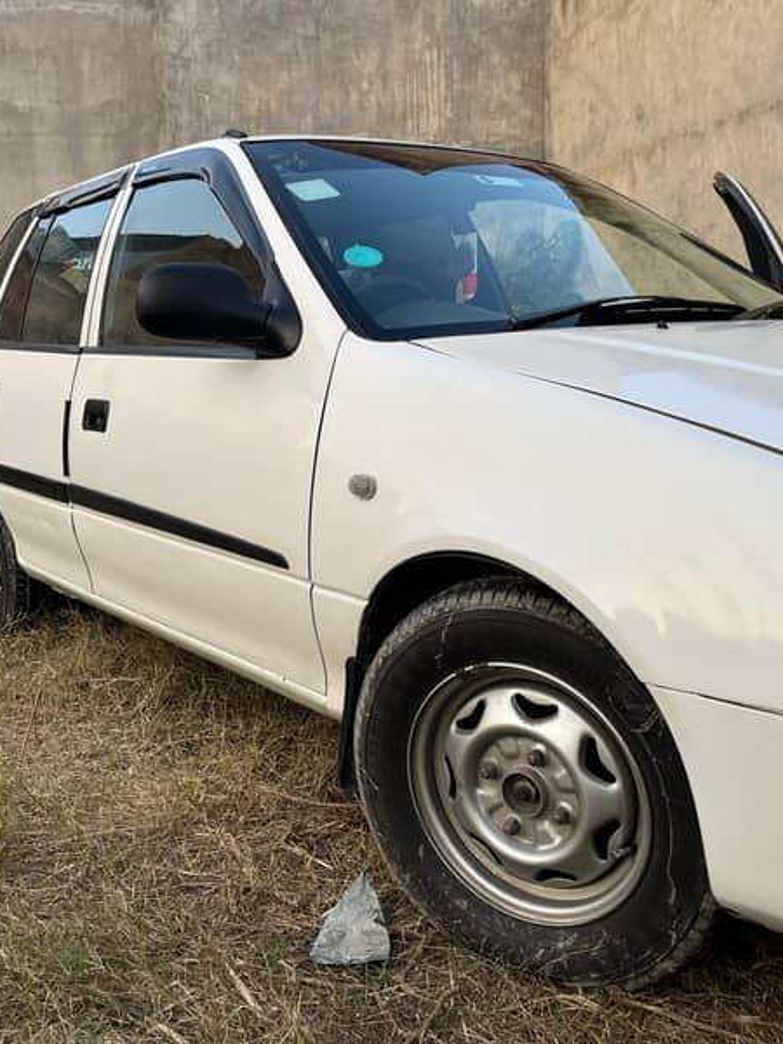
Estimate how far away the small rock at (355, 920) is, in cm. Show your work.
Edge pixels: (360, 874), (360, 965)
Real size: about 17.6 cm
Apparent size = 965 - 874 = 91 px
Focal length: about 1070 px
Depth = focal length * real size / apparent size = 1070 * 17.6 / 91 = 206.9 cm
